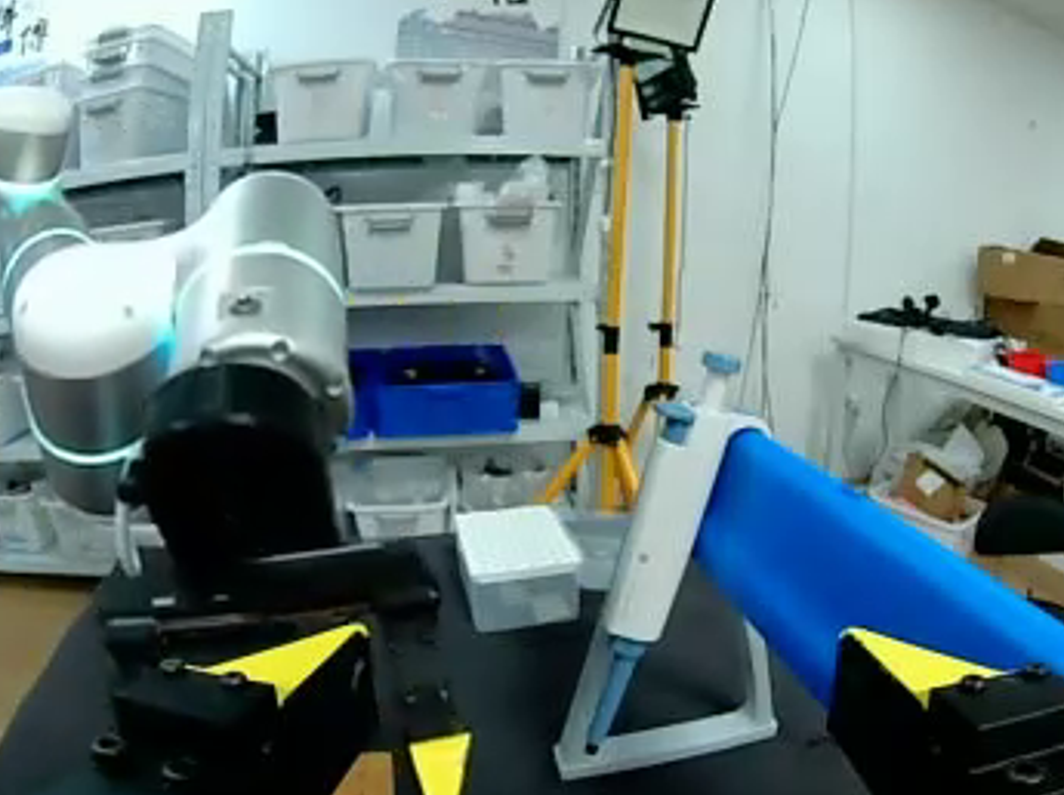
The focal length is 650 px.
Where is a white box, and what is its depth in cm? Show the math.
Location: (516, 562)
Edge pixels: (464, 574), (581, 558)
Span in the image = √((581 - 464)² + (574 - 558)²) = 118 px
Physical span ≈ 10.6 cm
Distance from the camera = focal length · physical span / span in the image = 650 · 10.6 / 118 = 58.4 cm
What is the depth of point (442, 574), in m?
0.666
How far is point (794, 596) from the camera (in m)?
0.230
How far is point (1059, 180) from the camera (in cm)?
300.2
